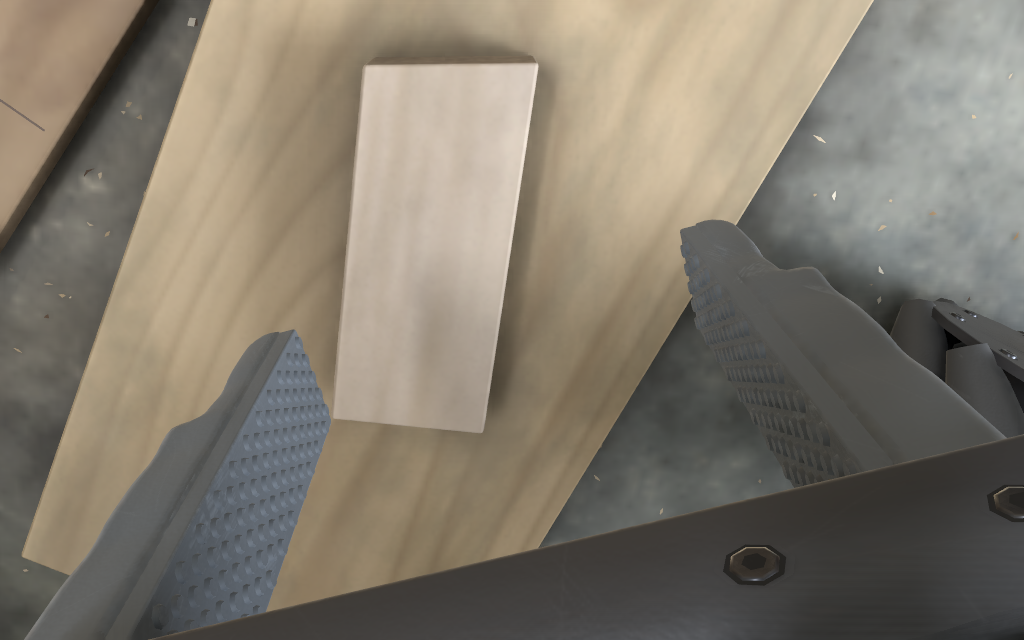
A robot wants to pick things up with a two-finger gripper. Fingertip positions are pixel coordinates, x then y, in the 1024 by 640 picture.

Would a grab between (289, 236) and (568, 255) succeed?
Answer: Yes

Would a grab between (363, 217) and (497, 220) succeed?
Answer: No

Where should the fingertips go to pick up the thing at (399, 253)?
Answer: [[317, 223], [542, 253]]

